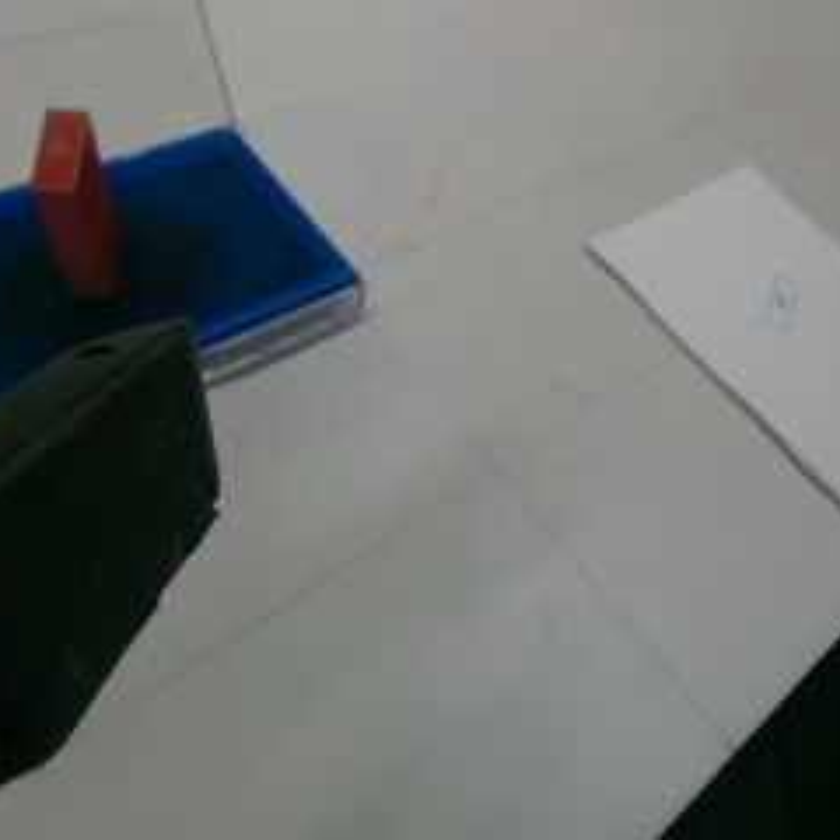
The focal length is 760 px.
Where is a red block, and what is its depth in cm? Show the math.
Pixel: (68, 187)
Opposite edges: (47, 114), (105, 298)
Span in the image = sqrt((105 - 47)^2 + (298 - 114)^2) = 193 px
True span: about 5.0 cm
Distance from the camera = focal length * true span / span in the image = 760 * 5.0 / 193 = 19.7 cm
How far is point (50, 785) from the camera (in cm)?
17.1
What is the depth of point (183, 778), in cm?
17.7
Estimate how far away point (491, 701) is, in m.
0.20
